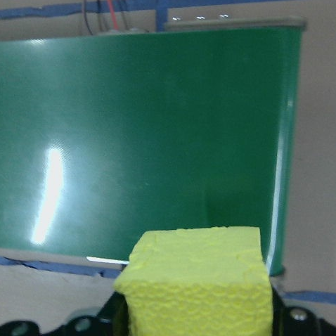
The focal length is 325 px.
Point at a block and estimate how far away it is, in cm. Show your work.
Pixel: (197, 280)
Opposite edges: (114, 280), (269, 280)
Size in the image = 269 − 114 = 155 px
Real size ≈ 5.9 cm
Distance from the camera = focal length × real size ÷ size in the image = 325 × 5.9 ÷ 155 = 12.4 cm
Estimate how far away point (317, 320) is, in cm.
10.8
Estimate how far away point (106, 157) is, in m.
0.216
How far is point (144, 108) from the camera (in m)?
0.205
